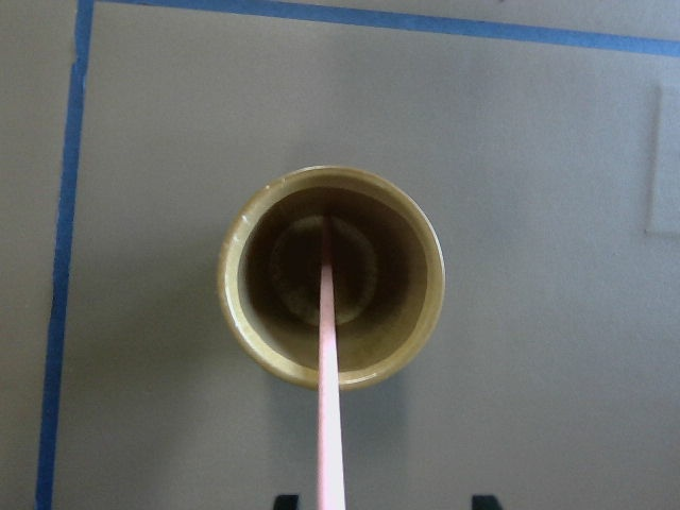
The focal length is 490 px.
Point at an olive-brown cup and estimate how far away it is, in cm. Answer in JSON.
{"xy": [239, 308], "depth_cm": 18.2}
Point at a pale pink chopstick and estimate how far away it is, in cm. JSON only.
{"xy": [327, 372], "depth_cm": 17.4}
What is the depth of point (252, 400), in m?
0.30
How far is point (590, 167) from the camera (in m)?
0.32
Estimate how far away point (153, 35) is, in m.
0.30
